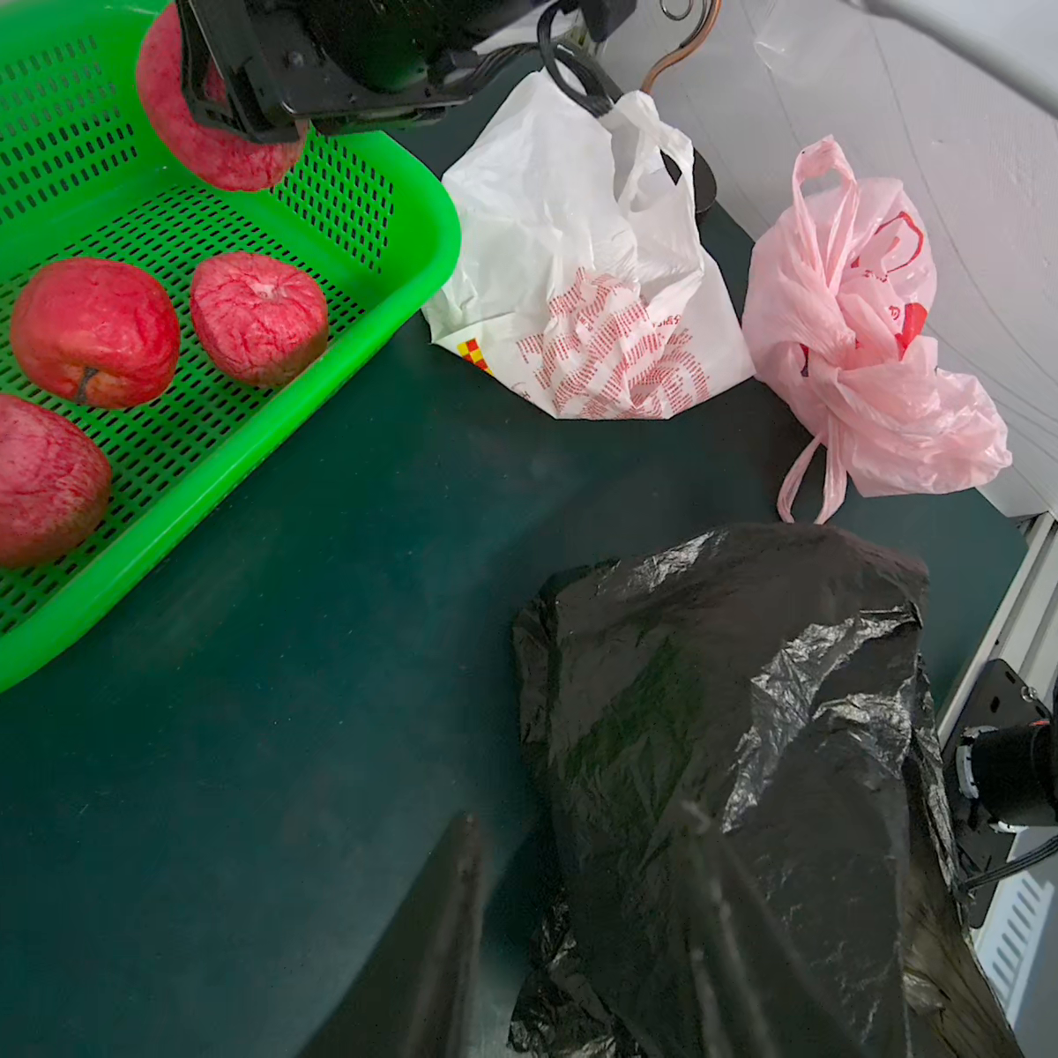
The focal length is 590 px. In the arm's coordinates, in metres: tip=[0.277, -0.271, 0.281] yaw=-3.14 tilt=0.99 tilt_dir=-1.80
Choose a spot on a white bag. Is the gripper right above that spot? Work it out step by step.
White bag: at (590, 302)
Where the gripper would land: (419, 845)
Error right in the image ~ 0.066 m
Error up in the image ~ 0.303 m
Image right, in the arm's axes = (cos(yaw), sin(yaw)) = (cos(-3.14), sin(-3.14)) = (-1.000, -0.002)
Image up, in the arm's axes = (-sin(yaw), cos(yaw)) = (0.002, -1.000)
Move = error right * image right + error up * image up = 0.066 * (-1.000, -0.002) + 0.303 * (0.002, -1.000) = (-0.065, -0.303) m
New position = tip + move = (0.277, -0.271) + (-0.065, -0.303) = (0.212, -0.574) m
Distance to move = sqrt((-0.065)**2 + (-0.303)**2) = 0.310 m
Lined up (within 0.02 m)? 0.310 >= 0.02, so no
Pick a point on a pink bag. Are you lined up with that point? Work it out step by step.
Pink bag: at (872, 365)
Where the gripper would land: (419, 845)
Error right in the image ~ 0.245 m
Error up in the image ~ 0.262 m
Image right, in the arm's axes = (cos(yaw), sin(yaw)) = (cos(-3.14), sin(-3.14)) = (-1.000, -0.002)
Image up, in the arm's axes = (-sin(yaw), cos(yaw)) = (0.002, -1.000)
Move = error right * image right + error up * image up = 0.245 * (-1.000, -0.002) + 0.262 * (0.002, -1.000) = (-0.244, -0.262) m
New position = tip + move = (0.277, -0.271) + (-0.244, -0.262) = (0.033, -0.533) m
Distance to move = sqrt((-0.244)**2 + (-0.262)**2) = 0.358 m
Lined up (within 0.02 m)? 0.358 >= 0.02, so no
